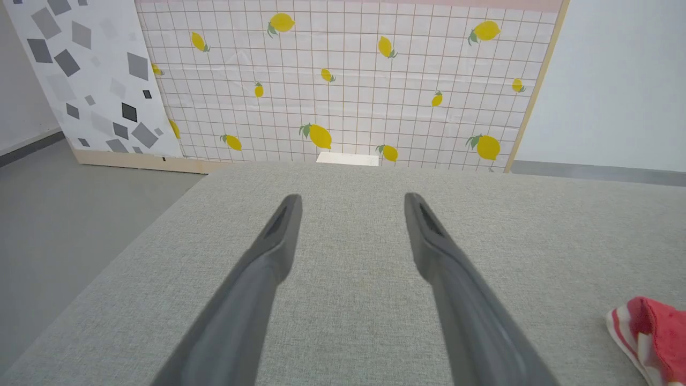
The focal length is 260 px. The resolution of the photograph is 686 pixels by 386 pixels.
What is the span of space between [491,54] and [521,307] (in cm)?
78.6

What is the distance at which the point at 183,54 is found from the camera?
0.850m

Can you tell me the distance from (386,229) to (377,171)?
0.482 feet

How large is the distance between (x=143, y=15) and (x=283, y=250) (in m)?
1.085

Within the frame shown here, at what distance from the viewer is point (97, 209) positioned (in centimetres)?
93.7

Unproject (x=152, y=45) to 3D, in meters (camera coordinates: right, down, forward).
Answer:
(-0.628, -0.457, 0.842)

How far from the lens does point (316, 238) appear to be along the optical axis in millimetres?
287

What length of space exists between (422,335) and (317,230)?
0.490 ft

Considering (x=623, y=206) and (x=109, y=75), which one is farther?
(x=109, y=75)

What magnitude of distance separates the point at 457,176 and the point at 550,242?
16.4 cm

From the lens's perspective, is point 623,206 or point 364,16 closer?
point 623,206

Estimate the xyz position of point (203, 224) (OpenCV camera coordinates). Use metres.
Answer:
(-0.171, 0.051, 0.322)

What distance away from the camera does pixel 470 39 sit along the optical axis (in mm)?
743

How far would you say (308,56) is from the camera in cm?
81.4

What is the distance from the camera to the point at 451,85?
815 millimetres

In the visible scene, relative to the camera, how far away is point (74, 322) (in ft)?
0.706

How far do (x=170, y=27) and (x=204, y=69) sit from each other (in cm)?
15.2

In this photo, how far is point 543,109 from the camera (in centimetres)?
98.7

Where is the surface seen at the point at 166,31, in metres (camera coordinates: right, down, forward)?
(-0.560, -0.486, 0.814)

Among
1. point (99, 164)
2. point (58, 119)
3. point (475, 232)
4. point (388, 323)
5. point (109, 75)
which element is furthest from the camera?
point (99, 164)

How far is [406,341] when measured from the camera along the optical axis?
7.68 inches

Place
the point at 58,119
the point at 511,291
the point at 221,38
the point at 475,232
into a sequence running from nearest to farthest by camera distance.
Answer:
the point at 511,291
the point at 475,232
the point at 221,38
the point at 58,119

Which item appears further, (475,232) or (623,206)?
(623,206)
